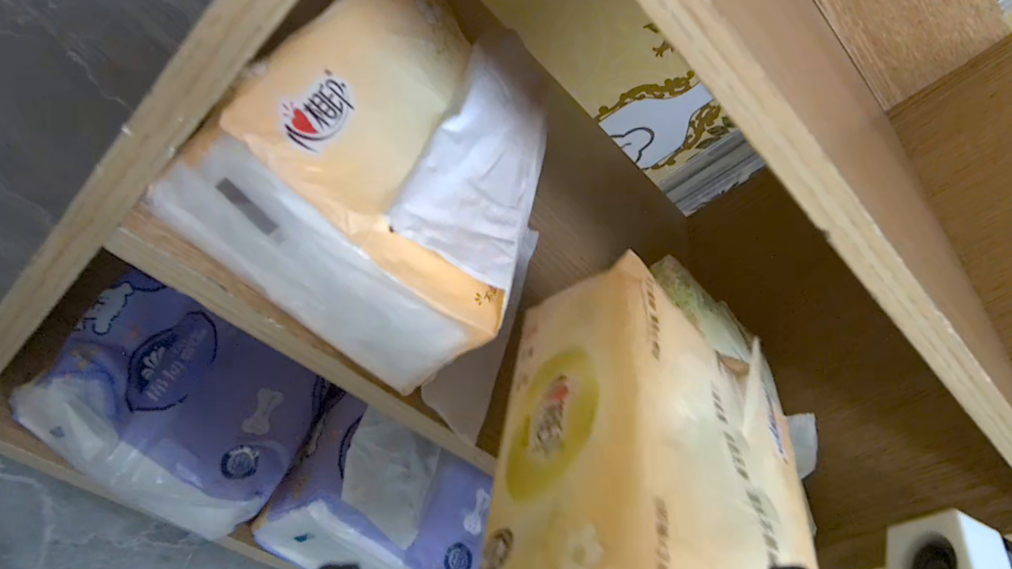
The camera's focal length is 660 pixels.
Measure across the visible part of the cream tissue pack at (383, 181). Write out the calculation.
Physical span ~ 13.1 cm
Opposite edges: (285, 310), (501, 30)
Span in pixels = sqrt((501 - 285)**2 + (310 - 30)**2) = 354 px
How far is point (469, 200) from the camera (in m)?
0.21
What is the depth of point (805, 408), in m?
0.35
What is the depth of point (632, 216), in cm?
43.2
